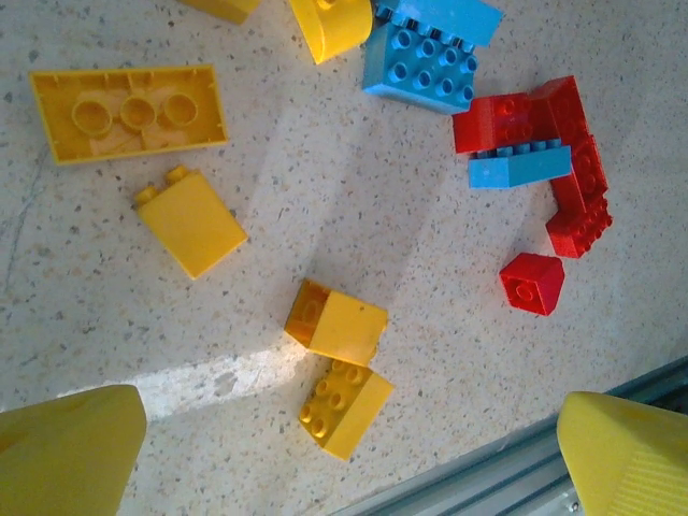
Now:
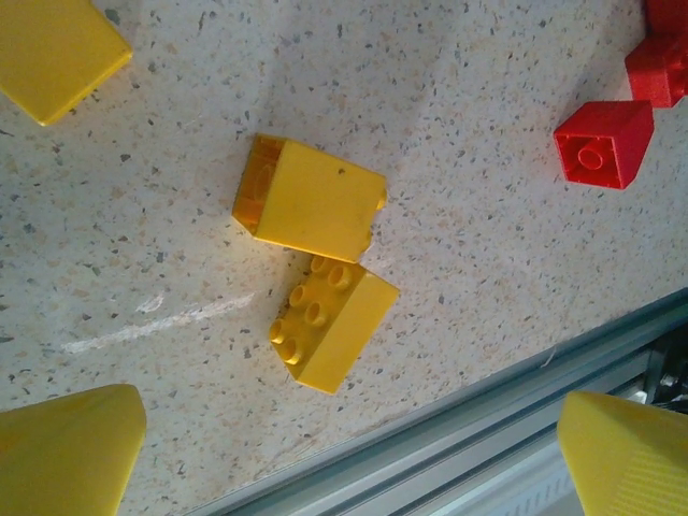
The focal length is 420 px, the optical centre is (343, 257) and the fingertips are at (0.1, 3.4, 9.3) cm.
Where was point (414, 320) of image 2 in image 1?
[400, 409]
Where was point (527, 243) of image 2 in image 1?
[483, 351]
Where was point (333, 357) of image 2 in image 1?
[347, 434]
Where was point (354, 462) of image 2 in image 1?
out of view
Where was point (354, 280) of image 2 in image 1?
[364, 378]
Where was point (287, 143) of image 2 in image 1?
[332, 292]
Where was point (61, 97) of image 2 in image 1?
[204, 262]
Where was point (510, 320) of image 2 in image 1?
[472, 411]
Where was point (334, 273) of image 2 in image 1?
[351, 372]
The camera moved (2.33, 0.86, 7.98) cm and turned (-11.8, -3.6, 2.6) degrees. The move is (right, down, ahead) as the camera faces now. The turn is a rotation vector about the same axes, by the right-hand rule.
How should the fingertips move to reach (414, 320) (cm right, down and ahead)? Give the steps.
Match in image 1: (400, 409)
Lens distortion: small
Without the rotation = (400, 409) rotated by (11.8, 3.6, -2.6) degrees = (428, 315)
Disparity in x = 428 − 414 = 14 px
Pixels from centre = 428 − 343 = 85 px
Depth = (focal length × move right − pixels from centre × move ahead) ÷ disparity = (420 × 2.33 − 85 × 7.98) ÷ 14 = (978.6 − 678.3) ÷ 14 = 300.3 ÷ 14 = 21.4 cm
Right of the camera = (x − centre x) × depth ÷ focal length = (414 − 343) × 21.4 ÷ 420 = 3.6 cm
Down from the camera = (y − centre y) × depth ÷ focal length = (320 − 257) × 21.4 ÷ 420 = 3.2 cm
From the fingertips = (right, down, depth) − fingertips = (3.6, 3.2, 21.4) − (0.1, 3.4, 9.3) = (3.5, -0.2, 12.1) cm
Between the fingers? no
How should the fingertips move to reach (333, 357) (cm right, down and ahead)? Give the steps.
Match in image 1: (347, 434)
Lens distortion: small
Without the rotation = (347, 434) rotated by (11.8, 3.6, -2.6) degrees = (378, 338)
Disparity in x = 378 − 333 = 45 px
Pixels from centre = 378 − 343 = 35 px
Depth = (focal length × move right − pixels from centre × move ahead) ÷ disparity = (420 × 2.33 − 35 × 7.98) ÷ 45 = (978.6 − 279.3) ÷ 45 = 699.3 ÷ 45 = 15.5 cm
Right of the camera = (x − centre x) × depth ÷ focal length = (333 − 343) × 15.5 ÷ 420 = -0.4 cm
Down from the camera = (y − centre y) × depth ÷ focal length = (357 − 257) × 15.5 ÷ 420 = 3.7 cm
From the fingertips = (right, down, depth) − fingertips = (-0.4, 3.7, 15.5) − (0.1, 3.4, 9.3) = (-0.5, 0.3, 6.2) cm
Between the fingers? no
